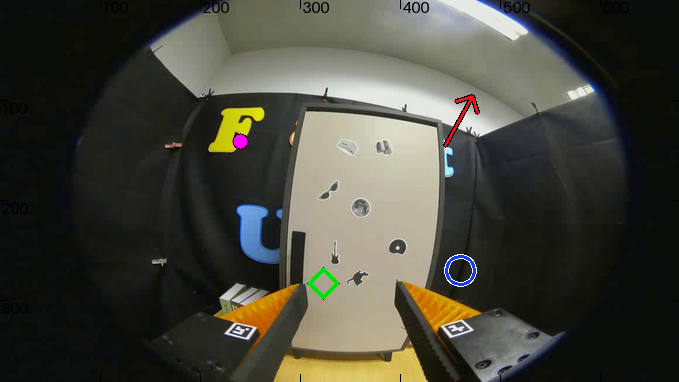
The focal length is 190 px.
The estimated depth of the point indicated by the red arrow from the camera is 125.2 cm.
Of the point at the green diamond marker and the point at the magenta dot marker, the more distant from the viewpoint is the point at the magenta dot marker.
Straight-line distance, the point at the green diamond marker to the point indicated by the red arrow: 198.1 cm.
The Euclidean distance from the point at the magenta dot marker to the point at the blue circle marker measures 147.0 cm.
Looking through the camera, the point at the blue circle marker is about 86.4 cm away.
